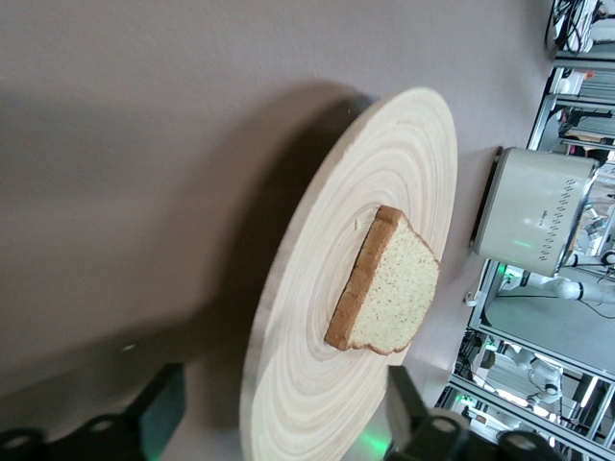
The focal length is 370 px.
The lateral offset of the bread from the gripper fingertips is 7.9 cm right.
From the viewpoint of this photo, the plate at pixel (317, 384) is 28.9 cm away.
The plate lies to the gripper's right.
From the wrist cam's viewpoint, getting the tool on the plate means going down.
